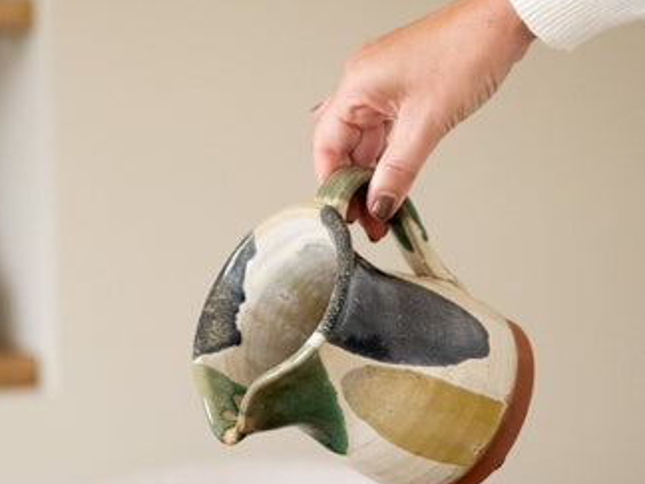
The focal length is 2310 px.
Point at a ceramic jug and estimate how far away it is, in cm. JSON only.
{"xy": [361, 349], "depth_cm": 114.7}
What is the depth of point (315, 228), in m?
1.197
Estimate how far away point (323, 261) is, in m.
1.209
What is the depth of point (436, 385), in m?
1.168
